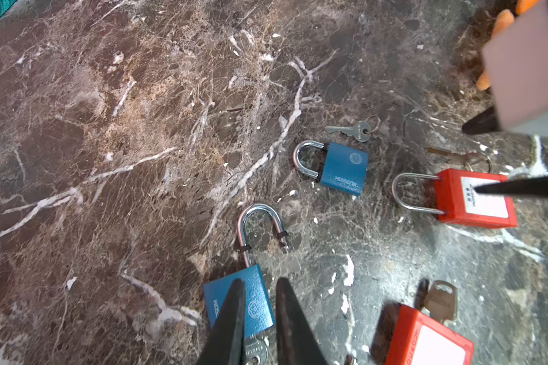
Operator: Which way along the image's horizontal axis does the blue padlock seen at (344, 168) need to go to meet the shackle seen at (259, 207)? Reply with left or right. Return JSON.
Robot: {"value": "left"}
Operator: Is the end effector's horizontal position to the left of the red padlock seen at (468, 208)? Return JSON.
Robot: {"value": true}
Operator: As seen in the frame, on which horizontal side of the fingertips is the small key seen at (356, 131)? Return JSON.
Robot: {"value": "right"}
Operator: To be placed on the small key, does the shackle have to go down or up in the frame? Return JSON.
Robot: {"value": "up"}
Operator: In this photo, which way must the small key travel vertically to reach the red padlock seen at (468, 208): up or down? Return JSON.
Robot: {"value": "down"}
